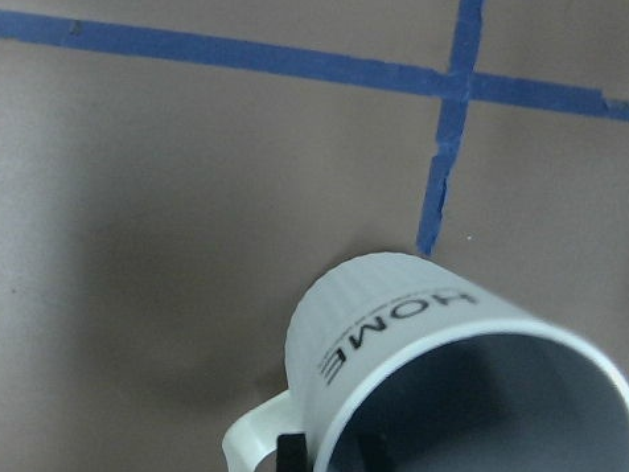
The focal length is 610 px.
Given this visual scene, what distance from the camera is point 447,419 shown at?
0.725 feet

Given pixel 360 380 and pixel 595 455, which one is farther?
pixel 595 455

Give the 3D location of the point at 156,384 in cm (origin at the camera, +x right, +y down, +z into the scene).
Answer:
(-6.3, 5.9, 23.9)

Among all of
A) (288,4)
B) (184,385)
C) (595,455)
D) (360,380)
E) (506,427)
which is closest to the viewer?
(360,380)

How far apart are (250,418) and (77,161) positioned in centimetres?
11.8

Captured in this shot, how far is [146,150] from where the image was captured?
8.77 inches

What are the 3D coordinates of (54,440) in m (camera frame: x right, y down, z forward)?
(-0.104, 0.082, 0.239)

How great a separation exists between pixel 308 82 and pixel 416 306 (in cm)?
9.9

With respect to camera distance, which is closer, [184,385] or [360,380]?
[360,380]

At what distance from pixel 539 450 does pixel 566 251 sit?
91 millimetres

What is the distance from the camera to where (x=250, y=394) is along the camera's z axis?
0.243 metres

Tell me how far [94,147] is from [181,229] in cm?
4.3

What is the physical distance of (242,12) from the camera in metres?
0.218

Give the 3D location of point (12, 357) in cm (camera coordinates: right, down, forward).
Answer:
(-11.8, 4.7, 23.2)

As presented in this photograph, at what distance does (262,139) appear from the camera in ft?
0.741

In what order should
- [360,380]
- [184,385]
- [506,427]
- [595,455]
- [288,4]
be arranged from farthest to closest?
[184,385] → [288,4] → [506,427] → [595,455] → [360,380]

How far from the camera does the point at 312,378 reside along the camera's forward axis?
16.9 centimetres

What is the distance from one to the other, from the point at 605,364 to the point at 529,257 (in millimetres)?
90

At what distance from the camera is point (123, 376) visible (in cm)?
23.7

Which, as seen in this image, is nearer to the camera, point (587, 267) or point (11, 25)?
point (11, 25)

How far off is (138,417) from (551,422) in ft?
0.503

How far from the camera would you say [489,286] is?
0.244 m

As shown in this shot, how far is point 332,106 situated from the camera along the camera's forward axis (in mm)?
226
